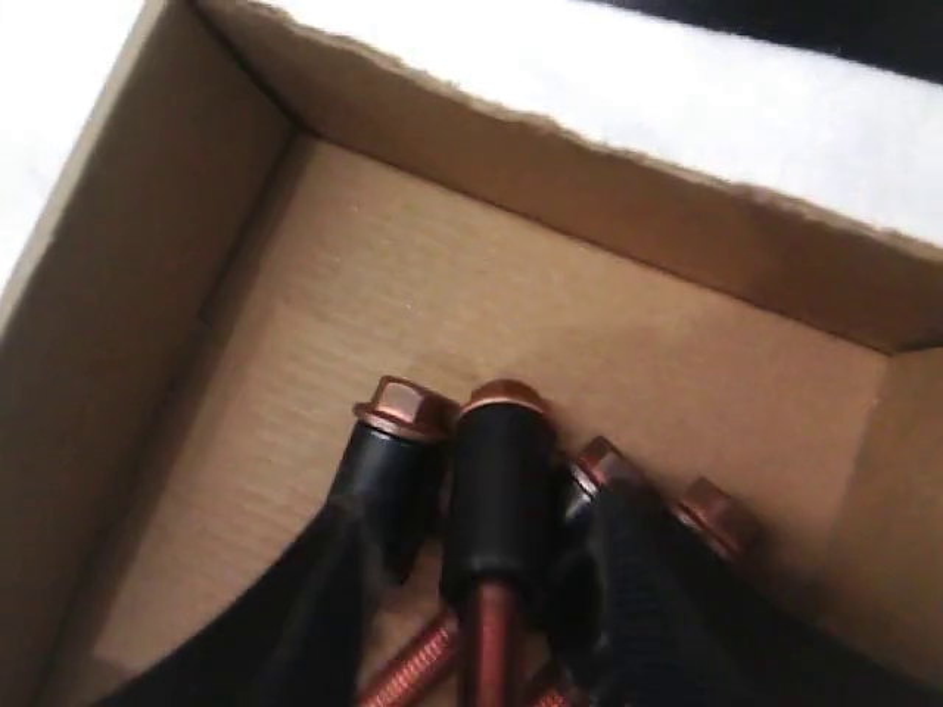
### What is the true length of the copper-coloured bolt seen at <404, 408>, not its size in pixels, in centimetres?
1.6 cm.

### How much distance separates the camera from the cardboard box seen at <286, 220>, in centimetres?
Its depth is about 15.2 cm.

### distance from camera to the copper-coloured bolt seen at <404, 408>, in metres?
The copper-coloured bolt seen at <404, 408> sits about 0.129 m away.

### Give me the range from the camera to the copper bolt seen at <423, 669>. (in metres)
Around 0.123 m.

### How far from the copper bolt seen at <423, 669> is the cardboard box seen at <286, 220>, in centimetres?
About 9.0 cm apart.

